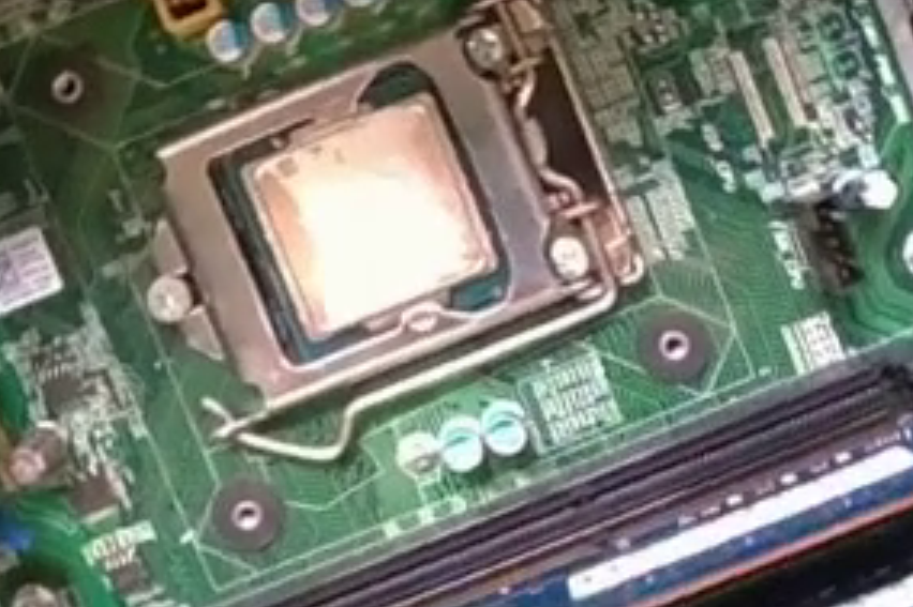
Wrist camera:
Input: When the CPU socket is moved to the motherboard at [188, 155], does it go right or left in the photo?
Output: left
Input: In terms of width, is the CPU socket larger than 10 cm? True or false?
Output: false
